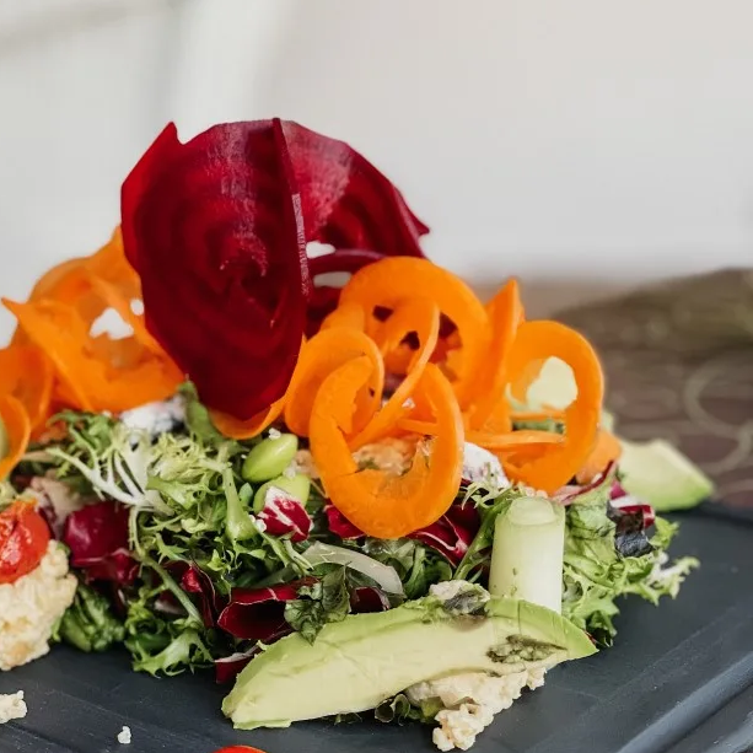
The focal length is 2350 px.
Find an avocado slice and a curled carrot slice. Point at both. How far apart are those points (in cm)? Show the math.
Avocado slice: pixel (396, 656), depth ≈ 61.3 cm
Curled carrot slice: pixel (380, 485), depth ≈ 64.1 cm
Offset across the image ≈ 4.3 cm
Depth offset = 64.1 − 61.3 = 2.8 cm
Total distance = √(offset across the image² + depth offset²) = √(4.3² + 2.8²) = 5.1 cm
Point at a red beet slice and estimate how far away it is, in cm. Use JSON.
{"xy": [220, 259], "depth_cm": 65.9}
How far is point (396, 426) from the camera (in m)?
0.654
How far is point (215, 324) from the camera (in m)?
0.664
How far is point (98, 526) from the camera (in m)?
0.678
